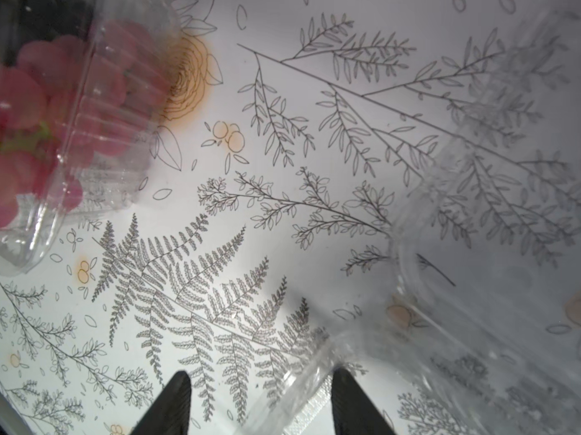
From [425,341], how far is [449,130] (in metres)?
0.081

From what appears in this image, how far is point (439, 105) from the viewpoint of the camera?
0.121 meters

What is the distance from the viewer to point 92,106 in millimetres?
100

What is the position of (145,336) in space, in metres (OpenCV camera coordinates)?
(-0.085, 0.065, 0.153)

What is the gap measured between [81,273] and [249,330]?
0.114 metres

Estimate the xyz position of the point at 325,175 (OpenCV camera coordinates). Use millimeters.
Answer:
(15, -18, 130)

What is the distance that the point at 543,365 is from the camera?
4.61 inches

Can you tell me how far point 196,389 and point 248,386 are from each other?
0.101 ft

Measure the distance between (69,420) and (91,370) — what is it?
42 millimetres

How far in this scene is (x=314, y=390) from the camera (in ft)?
0.441

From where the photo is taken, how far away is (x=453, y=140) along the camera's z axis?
0.121m

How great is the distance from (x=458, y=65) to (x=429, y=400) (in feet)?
0.418

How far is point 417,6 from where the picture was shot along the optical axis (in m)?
0.121

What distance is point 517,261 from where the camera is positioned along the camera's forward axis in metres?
0.118

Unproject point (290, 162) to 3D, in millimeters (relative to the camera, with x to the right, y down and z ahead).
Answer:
(-1, -24, 133)

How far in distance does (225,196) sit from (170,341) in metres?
0.083

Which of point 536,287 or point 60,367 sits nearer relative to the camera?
point 536,287

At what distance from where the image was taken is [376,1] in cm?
12.4

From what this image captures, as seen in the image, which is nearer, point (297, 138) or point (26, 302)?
point (297, 138)

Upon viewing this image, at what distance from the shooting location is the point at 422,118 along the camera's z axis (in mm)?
122
